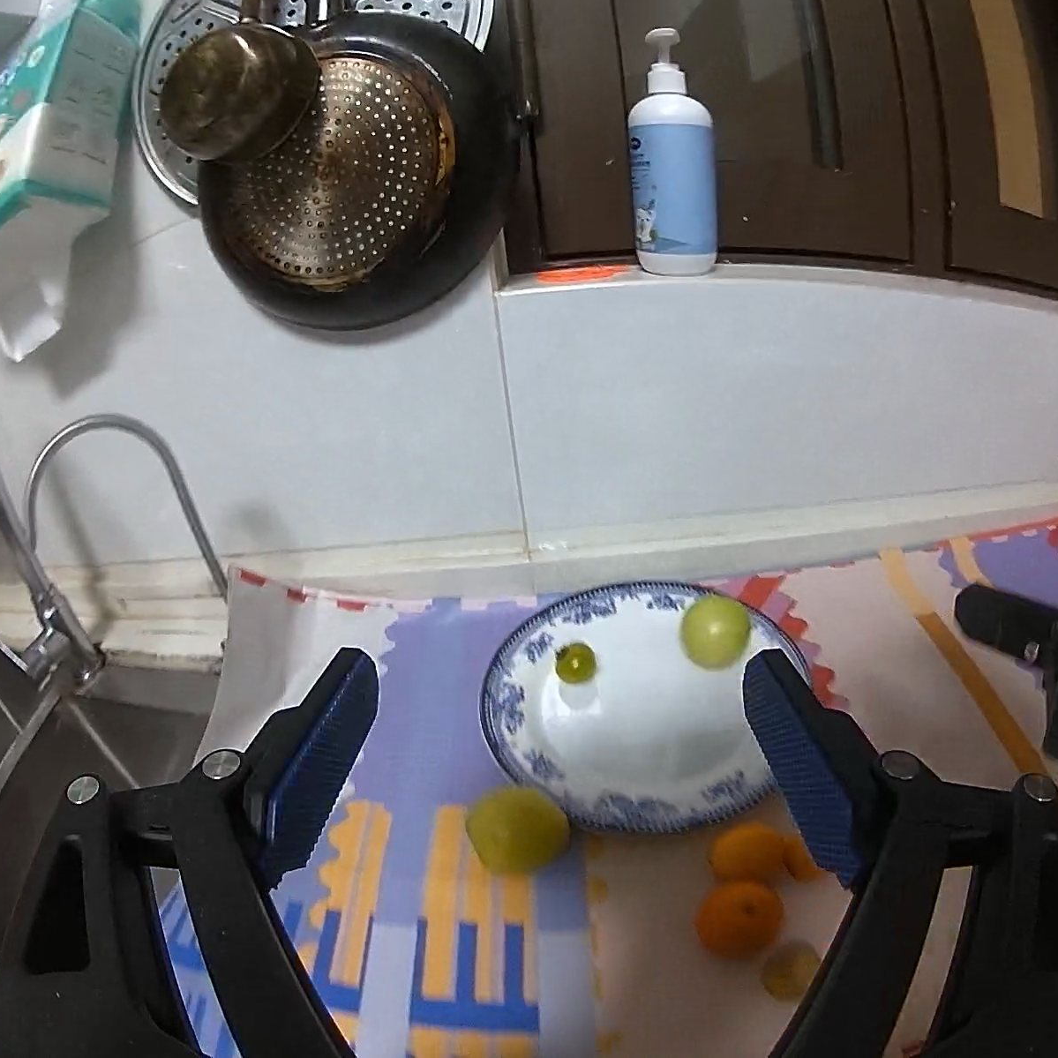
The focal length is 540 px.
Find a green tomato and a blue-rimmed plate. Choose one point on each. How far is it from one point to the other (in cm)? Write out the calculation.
Green tomato: pixel (716, 629), depth: about 33.8 cm
Blue-rimmed plate: pixel (652, 745), depth: about 30.5 cm
Difference in the image plane: about 7.9 cm
Depth difference = 33.8 - 30.5 = 3.3 cm
Total distance = sqrt(difference in the image plane^2 + depth difference^2) = sqrt(7.9^2 + 3.3^2) = 8.6 cm
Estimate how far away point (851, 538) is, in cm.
42.0
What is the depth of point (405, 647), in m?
0.404
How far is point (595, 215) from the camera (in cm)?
37.3
